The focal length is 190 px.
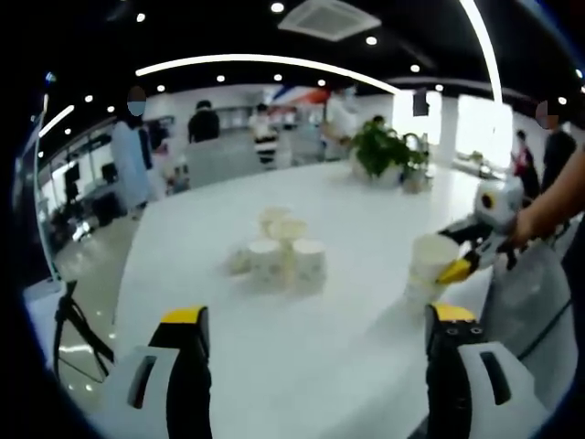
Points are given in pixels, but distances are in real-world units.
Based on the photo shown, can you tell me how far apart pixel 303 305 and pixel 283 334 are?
0.06 meters

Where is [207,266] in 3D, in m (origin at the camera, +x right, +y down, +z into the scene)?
(-0.225, 0.091, 0.375)

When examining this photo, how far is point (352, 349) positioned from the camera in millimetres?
220

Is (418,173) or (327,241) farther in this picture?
(418,173)

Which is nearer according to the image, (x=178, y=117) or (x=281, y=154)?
(x=281, y=154)

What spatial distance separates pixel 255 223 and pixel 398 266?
39.4cm

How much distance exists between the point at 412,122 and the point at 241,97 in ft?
15.76

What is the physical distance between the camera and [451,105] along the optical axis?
345.3cm

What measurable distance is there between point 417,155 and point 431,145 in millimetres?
5057

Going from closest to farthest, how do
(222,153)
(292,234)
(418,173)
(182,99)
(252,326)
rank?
(252,326)
(292,234)
(418,173)
(222,153)
(182,99)

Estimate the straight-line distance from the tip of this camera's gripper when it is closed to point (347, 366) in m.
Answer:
0.16

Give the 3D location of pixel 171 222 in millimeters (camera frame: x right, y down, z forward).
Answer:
(-497, -8, 567)

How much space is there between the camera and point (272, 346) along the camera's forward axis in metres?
0.23

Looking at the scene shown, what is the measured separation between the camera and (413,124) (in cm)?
457.6

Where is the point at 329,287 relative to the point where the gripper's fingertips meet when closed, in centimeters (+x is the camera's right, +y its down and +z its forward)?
(3.6, 6.0, 20.6)

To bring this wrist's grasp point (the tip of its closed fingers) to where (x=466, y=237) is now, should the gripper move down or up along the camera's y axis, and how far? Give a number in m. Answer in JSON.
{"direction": "up", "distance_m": 0.031}

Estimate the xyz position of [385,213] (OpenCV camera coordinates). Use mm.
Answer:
(241, -36, 597)

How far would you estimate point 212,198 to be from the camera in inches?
29.78

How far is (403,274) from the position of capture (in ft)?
1.13

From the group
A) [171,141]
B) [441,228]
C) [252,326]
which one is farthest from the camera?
[171,141]

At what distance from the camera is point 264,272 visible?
0.30 m

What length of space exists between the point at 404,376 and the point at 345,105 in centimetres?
178.6

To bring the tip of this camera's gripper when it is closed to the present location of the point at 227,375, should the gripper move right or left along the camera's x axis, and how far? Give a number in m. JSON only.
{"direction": "left", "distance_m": 0.105}

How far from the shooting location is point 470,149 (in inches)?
136.00

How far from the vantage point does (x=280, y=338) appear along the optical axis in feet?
0.78

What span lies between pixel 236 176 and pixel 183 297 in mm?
937

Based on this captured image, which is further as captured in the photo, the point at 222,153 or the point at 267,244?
the point at 222,153
